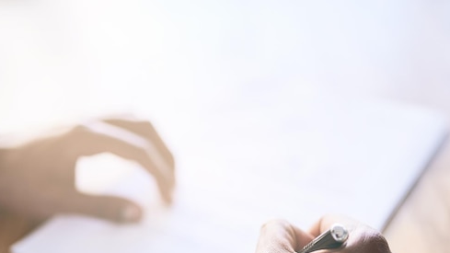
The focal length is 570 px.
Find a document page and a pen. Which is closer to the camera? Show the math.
Document page: at (229, 218), depth ≈ 39.2 cm
Pen: at (328, 239), depth ≈ 28.2 cm
Compare the depths: 28.2 < 39.2
Answer: pen
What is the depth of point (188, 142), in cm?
47.1
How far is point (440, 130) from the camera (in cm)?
46.0
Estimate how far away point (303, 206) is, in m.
0.394
